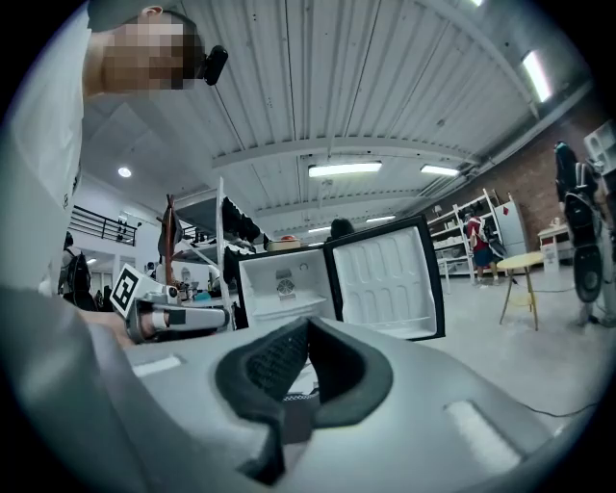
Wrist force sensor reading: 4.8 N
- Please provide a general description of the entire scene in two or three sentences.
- A wide-angle view from a gripper shows a small open appliance with a white interior and a dark exterior in a large indoor space. A person wearing a device on the head is at the left, holding a device that bears a black-and-white square marker. Shelving, a yellow stool and another person in red are visible in the background beneath a ribbed ceiling with bright lights.
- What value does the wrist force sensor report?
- It reports 4.8 N.
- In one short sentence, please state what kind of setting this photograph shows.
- The photograph shows a large indoor workshop or laboratory space.
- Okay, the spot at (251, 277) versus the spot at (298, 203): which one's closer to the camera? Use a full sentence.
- The spot at (251, 277) and the spot at (298, 203) differ in depth, and the closer of them is the spot at (251, 277).
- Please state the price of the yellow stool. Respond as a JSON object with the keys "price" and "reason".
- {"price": null, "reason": "The price of the stool cannot be determined from the photograph."}
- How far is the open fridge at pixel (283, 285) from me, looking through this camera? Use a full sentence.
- Seen from the camera, the open fridge at pixel (283, 285) lies at a depth of 0.80 m.
